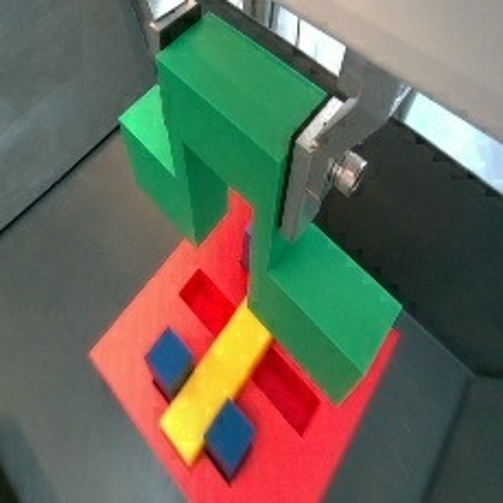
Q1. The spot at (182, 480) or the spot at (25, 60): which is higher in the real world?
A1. The spot at (25, 60).

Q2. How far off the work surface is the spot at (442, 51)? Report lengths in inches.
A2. 14.2 inches.

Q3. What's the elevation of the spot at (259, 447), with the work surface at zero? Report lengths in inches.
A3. 2.1 inches.

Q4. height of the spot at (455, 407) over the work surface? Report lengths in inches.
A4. 0.0 inches.

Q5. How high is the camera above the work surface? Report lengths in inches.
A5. 15.7 inches.

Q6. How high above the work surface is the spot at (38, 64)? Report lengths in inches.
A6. 3.3 inches.

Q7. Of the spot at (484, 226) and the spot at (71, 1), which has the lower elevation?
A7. The spot at (71, 1).

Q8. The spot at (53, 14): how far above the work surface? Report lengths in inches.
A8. 4.2 inches.

